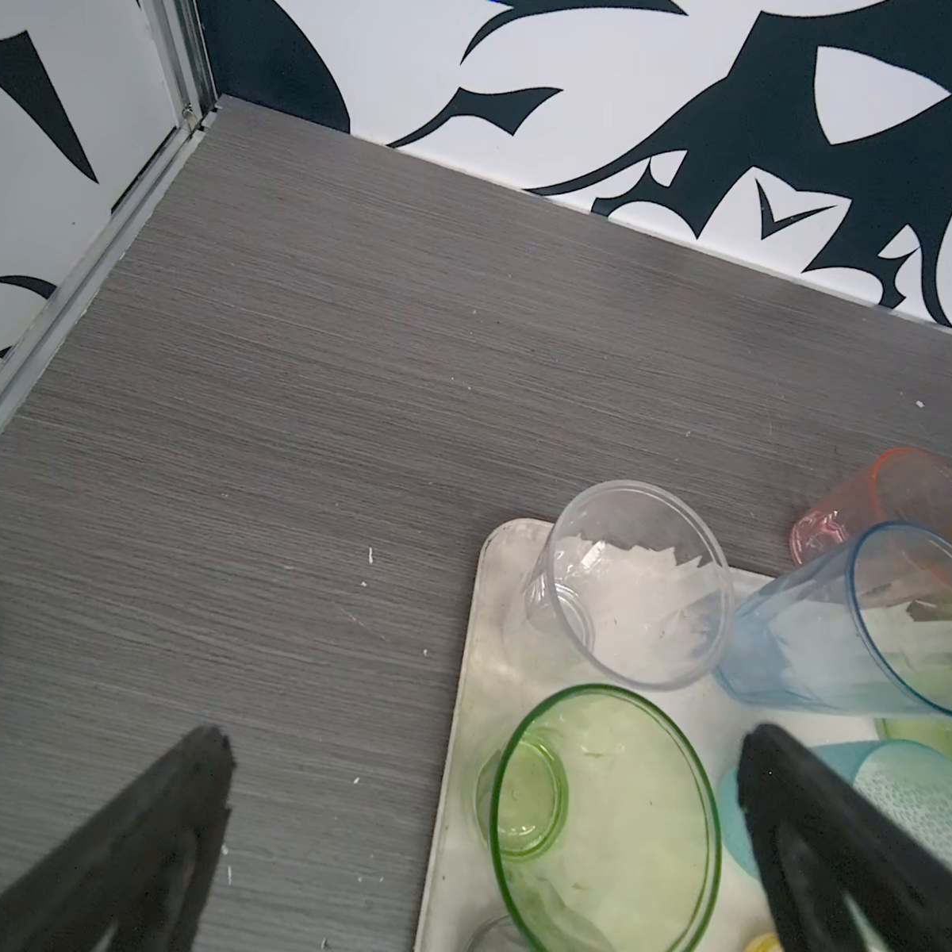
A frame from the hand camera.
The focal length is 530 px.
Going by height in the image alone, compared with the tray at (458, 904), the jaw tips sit higher.
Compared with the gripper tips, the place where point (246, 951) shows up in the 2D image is lower.
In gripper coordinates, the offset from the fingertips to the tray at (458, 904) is 0.9 centimeters left, 22.7 centimeters down and 8.4 centimeters forward.
